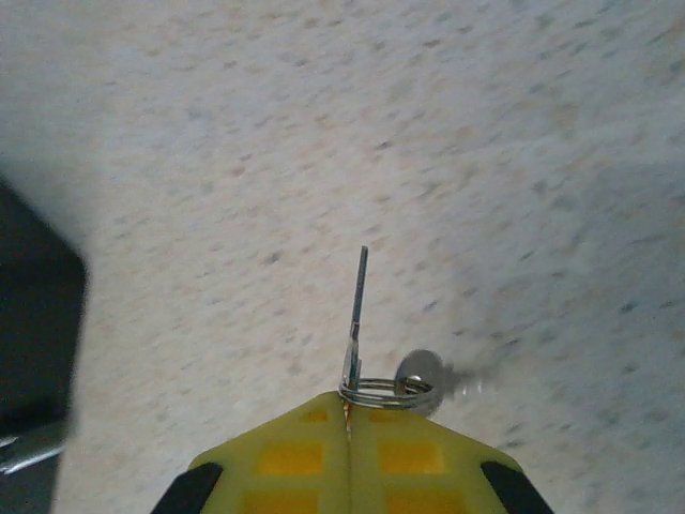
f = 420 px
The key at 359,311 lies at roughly 14.1 cm from the camera.
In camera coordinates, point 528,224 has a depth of 11.1 cm.
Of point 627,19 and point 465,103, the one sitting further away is point 465,103.
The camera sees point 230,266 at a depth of 17.7 cm.
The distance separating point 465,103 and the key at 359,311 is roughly 7.2 cm.
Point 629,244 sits 9.9 cm from the camera.
